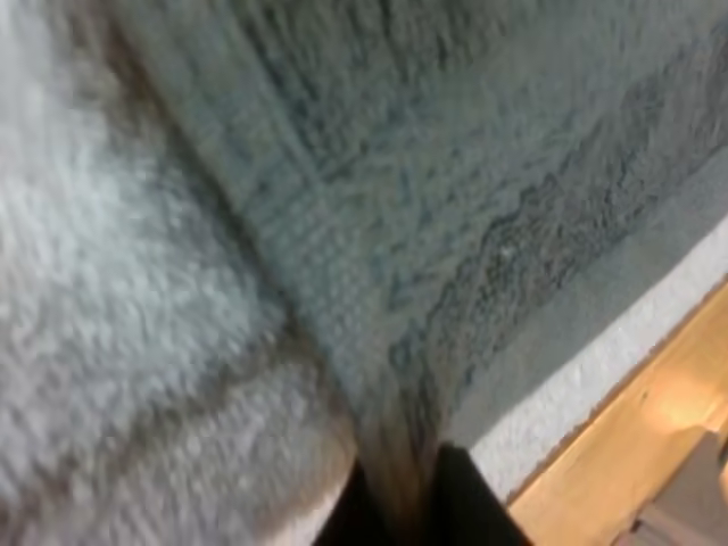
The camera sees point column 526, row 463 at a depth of 17.1 cm.
